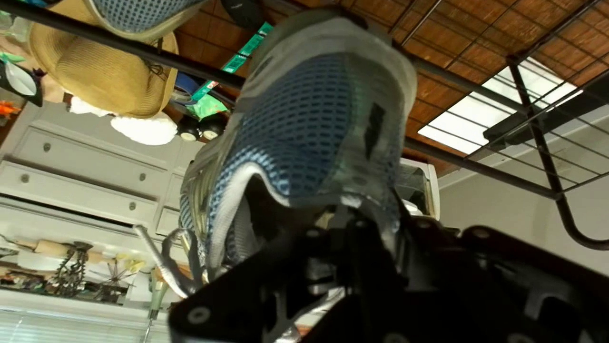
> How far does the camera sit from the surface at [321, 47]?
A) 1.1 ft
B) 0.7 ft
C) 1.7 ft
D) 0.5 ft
D)
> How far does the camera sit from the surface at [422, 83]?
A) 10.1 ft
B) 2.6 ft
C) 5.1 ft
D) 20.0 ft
B)
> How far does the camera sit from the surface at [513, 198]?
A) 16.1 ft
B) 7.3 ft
B)
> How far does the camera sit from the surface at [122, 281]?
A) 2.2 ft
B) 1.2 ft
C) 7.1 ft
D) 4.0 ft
C)
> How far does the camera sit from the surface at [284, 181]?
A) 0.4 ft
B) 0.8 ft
A)
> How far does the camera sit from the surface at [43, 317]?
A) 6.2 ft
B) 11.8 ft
A)
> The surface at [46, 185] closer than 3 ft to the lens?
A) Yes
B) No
B)
